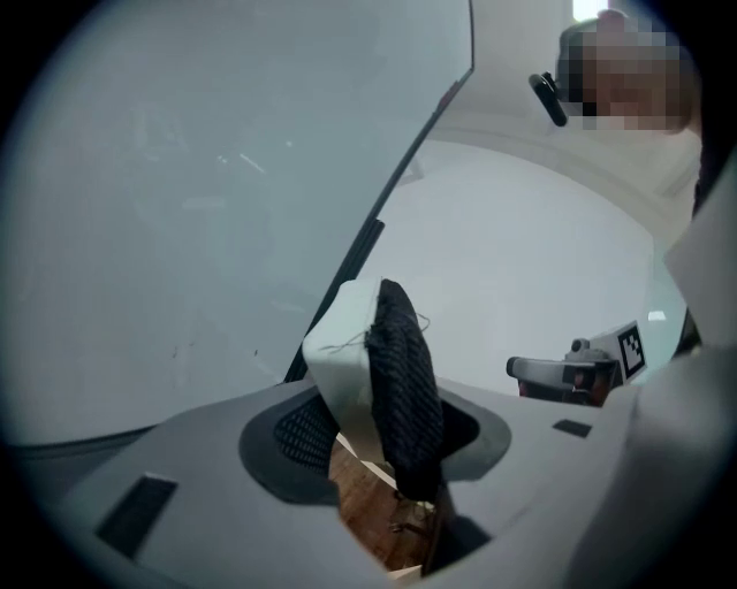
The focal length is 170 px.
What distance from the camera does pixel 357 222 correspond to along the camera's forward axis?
227 millimetres

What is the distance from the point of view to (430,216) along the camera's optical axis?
3.903 feet

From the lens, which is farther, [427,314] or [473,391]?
[427,314]

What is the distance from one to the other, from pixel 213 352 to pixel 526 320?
1.238m

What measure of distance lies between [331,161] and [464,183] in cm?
141.4

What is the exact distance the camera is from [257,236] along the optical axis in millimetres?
120

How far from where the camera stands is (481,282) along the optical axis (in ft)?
3.131

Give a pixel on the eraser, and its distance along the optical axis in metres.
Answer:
[374, 367], 0.066 metres

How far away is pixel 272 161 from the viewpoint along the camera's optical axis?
9.7cm

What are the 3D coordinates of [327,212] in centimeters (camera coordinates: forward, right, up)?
(17.3, -4.7, 8.5)

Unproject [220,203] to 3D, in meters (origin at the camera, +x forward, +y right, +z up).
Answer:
(0.084, -0.097, 0.058)

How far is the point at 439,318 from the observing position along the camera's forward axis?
3.378 feet

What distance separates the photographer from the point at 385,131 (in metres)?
0.168

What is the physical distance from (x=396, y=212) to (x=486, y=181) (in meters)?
0.744

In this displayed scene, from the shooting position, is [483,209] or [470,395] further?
[483,209]

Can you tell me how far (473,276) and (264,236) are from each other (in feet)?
3.668

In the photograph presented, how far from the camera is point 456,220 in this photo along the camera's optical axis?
109.2 centimetres

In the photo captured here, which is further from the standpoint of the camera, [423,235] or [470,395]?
[423,235]
